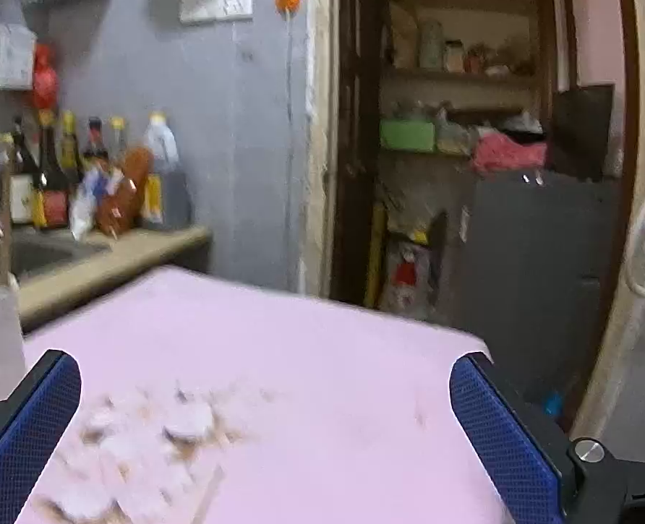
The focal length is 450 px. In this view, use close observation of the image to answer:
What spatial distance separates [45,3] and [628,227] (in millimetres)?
1522

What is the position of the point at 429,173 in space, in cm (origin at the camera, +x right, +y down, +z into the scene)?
(51.9, -41.4, 205.7)

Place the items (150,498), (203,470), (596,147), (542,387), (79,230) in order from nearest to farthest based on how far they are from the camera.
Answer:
(150,498), (203,470), (79,230), (596,147), (542,387)

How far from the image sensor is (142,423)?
0.323 meters

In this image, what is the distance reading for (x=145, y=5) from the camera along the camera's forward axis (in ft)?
2.791

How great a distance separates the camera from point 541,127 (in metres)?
1.760

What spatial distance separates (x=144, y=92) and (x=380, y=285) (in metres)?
1.392

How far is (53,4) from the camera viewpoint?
887 mm

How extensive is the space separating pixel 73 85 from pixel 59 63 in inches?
3.52

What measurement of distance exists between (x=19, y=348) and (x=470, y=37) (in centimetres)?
217.2

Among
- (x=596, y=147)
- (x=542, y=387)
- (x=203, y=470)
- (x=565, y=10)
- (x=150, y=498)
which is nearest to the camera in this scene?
(x=150, y=498)

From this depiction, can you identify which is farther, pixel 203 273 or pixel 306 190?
pixel 203 273

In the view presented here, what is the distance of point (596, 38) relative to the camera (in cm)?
125.8

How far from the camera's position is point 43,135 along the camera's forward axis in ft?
2.598

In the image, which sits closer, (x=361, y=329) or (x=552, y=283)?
(x=361, y=329)

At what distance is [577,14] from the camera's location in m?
1.422

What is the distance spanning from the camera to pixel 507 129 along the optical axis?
1811mm

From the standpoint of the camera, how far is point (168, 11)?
84.5cm

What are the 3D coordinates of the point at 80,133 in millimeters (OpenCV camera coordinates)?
(-606, -322, 972)

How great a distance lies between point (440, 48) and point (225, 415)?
6.597 ft

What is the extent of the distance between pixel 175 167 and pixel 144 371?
0.570 metres

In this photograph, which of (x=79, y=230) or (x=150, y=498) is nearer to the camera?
(x=150, y=498)

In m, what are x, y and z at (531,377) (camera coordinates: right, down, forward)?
(0.662, 0.366, 1.254)
